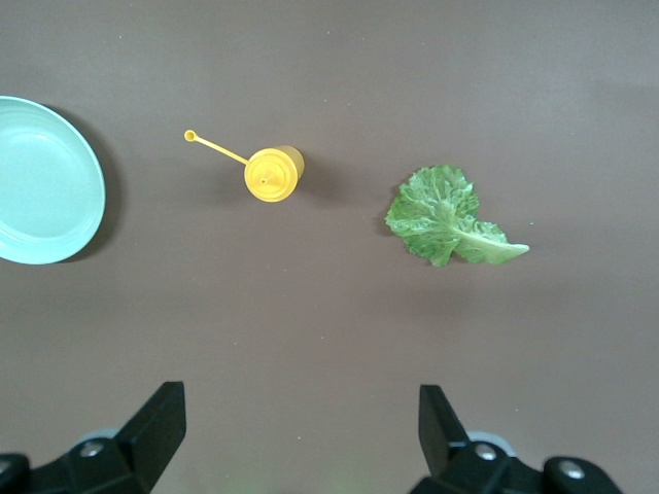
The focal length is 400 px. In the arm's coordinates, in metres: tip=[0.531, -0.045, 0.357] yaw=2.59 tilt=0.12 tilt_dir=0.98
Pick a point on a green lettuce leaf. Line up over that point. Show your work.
Green lettuce leaf: at (434, 210)
Going straight down, the gripper lands at: (321, 230)
Offset right in the picture: about 0.138 m
Offset up in the picture: about 0.026 m
Picture right, in the arm's axes = (cos(yaw), sin(yaw)) = (cos(2.59), sin(2.59)) = (-0.852, 0.524)
Picture up, in the arm's axes = (-sin(yaw), cos(yaw)) = (-0.524, -0.852)
Move = offset right * picture right + offset up * picture up = 0.138 * (-0.852, 0.524) + 0.026 * (-0.524, -0.852) = (-0.131, 0.050) m
Goal = tip + move = (0.531, -0.045) + (-0.131, 0.050) = (0.400, 0.005) m
Length of the move = sqrt((-0.131)^2 + 0.050^2) = 0.140 m
Lined up before moving (within 0.02 m)? 0.140 >= 0.02, so no
